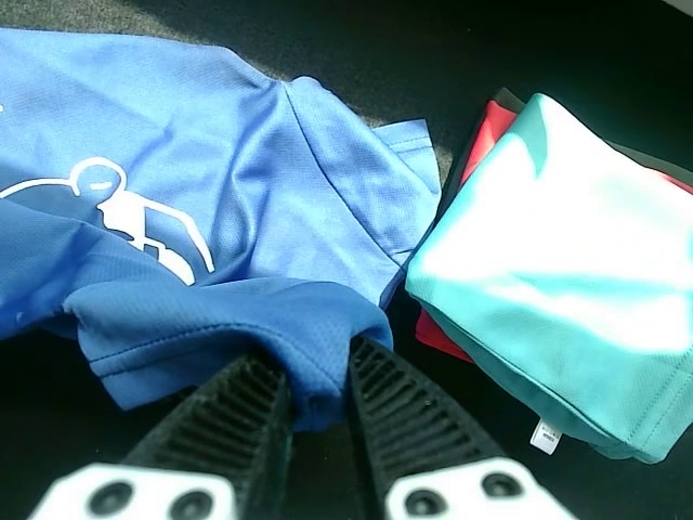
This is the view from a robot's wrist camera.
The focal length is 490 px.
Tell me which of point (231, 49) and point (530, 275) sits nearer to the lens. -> Checking point (231, 49) against point (530, 275), the one with less depth is point (530, 275).
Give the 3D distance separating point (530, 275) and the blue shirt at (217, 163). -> The Euclidean distance from point (530, 275) to the blue shirt at (217, 163) measures 180 mm.
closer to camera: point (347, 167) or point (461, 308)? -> Out of point (347, 167) and point (461, 308), closest to the camera is point (461, 308).
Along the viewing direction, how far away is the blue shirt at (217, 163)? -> The blue shirt at (217, 163) is at a depth of 276 mm.
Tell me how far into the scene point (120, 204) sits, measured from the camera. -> From where the picture was taken, point (120, 204) is about 262 mm away.
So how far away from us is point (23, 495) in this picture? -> Looking through the camera, point (23, 495) is about 246 mm away.
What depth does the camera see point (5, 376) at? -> In this image, the depth of point (5, 376) is roughly 249 mm.
